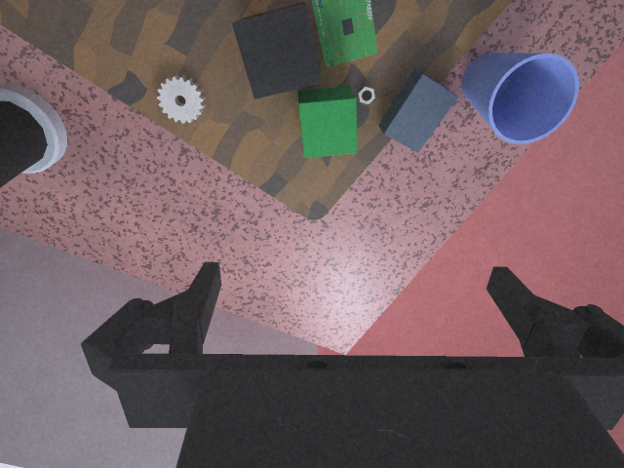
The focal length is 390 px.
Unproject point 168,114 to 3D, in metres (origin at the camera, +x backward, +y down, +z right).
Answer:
(-0.402, -0.124, -0.150)

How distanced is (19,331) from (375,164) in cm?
49.9

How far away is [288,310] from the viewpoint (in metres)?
0.570

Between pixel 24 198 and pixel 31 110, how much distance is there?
0.126 meters

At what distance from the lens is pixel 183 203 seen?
1.543 feet

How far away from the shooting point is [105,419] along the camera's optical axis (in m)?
0.470

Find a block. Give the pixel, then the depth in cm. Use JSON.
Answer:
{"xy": [328, 121], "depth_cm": 36.8}

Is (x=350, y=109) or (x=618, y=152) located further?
(x=618, y=152)

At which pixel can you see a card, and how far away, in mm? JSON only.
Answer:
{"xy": [345, 29], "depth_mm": 374}

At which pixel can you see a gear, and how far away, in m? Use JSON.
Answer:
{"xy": [187, 93], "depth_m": 0.391}

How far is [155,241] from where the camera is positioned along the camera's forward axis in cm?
49.8

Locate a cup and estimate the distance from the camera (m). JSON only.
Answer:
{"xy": [522, 94], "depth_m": 0.382}

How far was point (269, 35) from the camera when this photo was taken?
32.0cm

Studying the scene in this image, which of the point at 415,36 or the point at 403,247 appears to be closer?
the point at 415,36

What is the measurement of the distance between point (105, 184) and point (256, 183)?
6.98 inches

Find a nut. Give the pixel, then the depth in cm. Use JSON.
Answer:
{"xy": [368, 99], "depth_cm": 40.6}

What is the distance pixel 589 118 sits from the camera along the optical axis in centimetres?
131.8

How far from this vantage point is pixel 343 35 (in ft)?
1.237

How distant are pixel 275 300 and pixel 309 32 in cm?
36.0

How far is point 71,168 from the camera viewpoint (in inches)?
17.40

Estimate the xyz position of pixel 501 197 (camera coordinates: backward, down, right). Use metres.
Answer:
(-1.471, -0.139, 0.723)

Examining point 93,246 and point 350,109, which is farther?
point 93,246
